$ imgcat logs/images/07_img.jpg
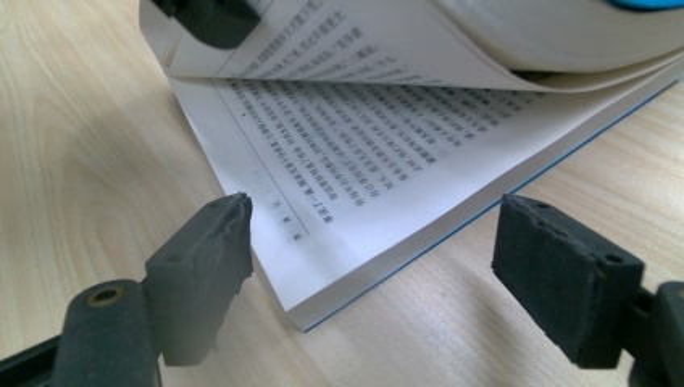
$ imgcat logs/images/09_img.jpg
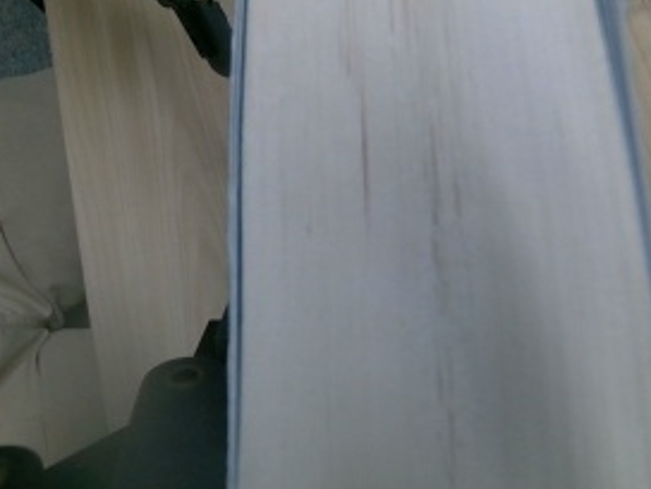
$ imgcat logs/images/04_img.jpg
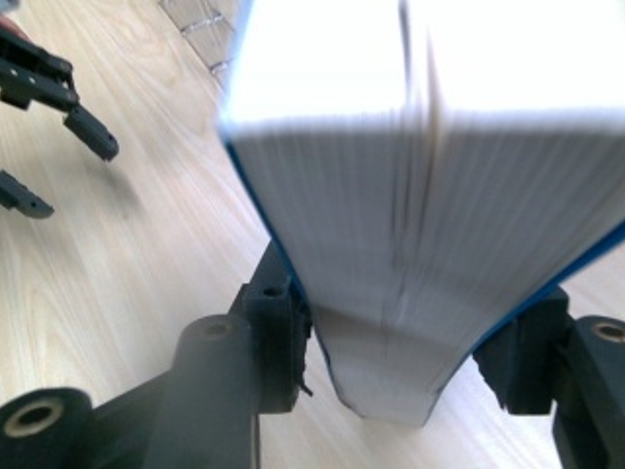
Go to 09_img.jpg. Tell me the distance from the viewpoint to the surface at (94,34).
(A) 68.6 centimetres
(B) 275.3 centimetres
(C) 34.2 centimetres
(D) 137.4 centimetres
(C) 34.2 centimetres
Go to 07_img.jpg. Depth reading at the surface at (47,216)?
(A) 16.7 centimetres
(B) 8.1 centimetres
(A) 16.7 centimetres
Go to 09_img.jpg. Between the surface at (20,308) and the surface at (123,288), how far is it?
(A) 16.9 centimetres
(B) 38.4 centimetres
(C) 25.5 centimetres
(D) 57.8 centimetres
(A) 16.9 centimetres
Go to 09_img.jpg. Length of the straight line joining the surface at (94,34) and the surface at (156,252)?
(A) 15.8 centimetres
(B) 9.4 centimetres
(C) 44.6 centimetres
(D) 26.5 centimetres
(A) 15.8 centimetres
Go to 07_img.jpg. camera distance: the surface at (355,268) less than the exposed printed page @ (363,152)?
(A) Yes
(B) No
(A) Yes
